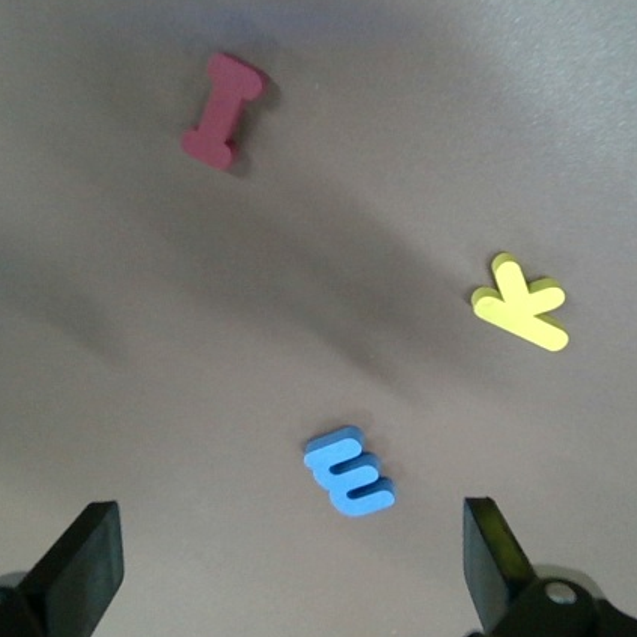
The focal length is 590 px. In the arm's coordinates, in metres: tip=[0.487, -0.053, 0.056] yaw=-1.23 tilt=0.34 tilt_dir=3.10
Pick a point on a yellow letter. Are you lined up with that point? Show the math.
Yellow letter: at (523, 303)
Where the gripper would land: (320, 393)
Offset right in the picture ≈ 0.067 m
Offset up in the picture ≈ 0.042 m
Picture right, in the arm's axes = (cos(yaw), sin(yaw)) = (cos(-1.23), sin(-1.23)) = (0.334, -0.942)
Picture up, in the arm's axes = (-sin(yaw), cos(yaw)) = (0.942, 0.334)
Move = offset right * picture right + offset up * picture up = 0.067 * (0.334, -0.942) + 0.042 * (0.942, 0.334) = (0.062, -0.049) m
Goal = tip + move = (0.487, -0.053) + (0.062, -0.049) = (0.549, -0.102) m
Length of the move = sqrt(0.062^2 + (-0.049)^2) = 0.079 m
Lined up (within 0.02 m)? 0.079 >= 0.02, so no
